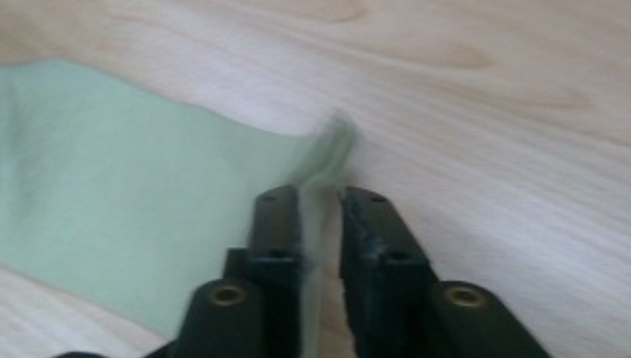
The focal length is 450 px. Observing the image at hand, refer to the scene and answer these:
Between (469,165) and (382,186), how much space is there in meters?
0.03

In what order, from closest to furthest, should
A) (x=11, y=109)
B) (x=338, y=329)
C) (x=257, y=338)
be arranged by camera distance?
(x=257, y=338), (x=338, y=329), (x=11, y=109)

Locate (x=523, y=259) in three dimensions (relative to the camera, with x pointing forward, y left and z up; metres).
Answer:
(0.152, -0.067, -0.026)

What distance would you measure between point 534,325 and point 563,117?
0.07m

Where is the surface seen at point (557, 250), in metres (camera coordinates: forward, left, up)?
(0.154, -0.078, -0.024)

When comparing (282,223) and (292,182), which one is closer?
(282,223)

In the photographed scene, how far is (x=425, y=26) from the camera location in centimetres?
18.0

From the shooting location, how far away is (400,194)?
159 mm

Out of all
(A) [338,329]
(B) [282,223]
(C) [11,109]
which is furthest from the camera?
(C) [11,109]

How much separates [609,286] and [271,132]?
12.2 centimetres

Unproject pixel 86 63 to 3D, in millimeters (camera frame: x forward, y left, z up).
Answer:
(175, 91, 46)

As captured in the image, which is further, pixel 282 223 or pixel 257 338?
pixel 282 223

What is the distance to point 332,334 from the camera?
14.3cm

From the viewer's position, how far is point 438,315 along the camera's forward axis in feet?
0.21

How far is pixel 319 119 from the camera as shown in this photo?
168mm

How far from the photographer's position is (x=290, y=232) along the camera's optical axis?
83 millimetres

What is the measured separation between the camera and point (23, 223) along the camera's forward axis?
0.15 meters

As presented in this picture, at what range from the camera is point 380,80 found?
0.17 meters

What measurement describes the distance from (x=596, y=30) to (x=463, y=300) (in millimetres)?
156

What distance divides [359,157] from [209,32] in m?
0.08

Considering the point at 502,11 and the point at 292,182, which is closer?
the point at 292,182

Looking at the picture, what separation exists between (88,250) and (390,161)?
0.364 ft

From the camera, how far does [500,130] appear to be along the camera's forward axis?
16.7 centimetres
